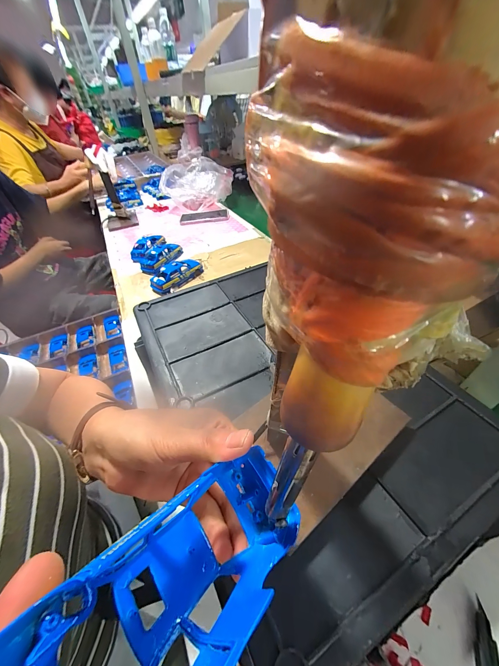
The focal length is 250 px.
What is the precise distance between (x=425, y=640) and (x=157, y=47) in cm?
211.7

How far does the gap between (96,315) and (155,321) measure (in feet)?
2.04

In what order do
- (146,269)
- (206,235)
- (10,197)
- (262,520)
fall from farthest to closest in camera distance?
(10,197)
(206,235)
(146,269)
(262,520)

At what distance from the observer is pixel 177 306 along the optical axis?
0.38m

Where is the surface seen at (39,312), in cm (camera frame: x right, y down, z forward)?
(-74.8, -7.3, 88.8)

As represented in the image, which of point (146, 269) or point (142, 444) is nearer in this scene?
point (142, 444)

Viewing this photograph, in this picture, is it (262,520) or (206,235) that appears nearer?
(262,520)

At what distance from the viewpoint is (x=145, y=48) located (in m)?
1.52

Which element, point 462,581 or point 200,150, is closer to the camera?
point 462,581

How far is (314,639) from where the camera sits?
14.8 cm

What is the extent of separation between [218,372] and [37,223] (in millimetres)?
1158

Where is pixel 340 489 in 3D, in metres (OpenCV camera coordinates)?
(0.069, 0.119, 0.190)

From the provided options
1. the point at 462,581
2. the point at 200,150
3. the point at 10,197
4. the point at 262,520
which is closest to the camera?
the point at 262,520

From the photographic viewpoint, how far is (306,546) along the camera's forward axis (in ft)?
0.59

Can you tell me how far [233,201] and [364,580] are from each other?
125.0 centimetres

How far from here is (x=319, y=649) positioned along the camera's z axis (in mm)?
146

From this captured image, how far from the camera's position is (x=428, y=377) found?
0.27 m

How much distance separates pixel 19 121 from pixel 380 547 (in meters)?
1.87

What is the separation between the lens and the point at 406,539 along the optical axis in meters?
0.18

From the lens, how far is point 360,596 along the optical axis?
161 mm

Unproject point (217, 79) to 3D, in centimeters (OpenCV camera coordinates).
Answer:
(-9.2, -72.7, 71.5)

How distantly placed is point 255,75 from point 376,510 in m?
0.81

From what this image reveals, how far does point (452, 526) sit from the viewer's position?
18.1 cm
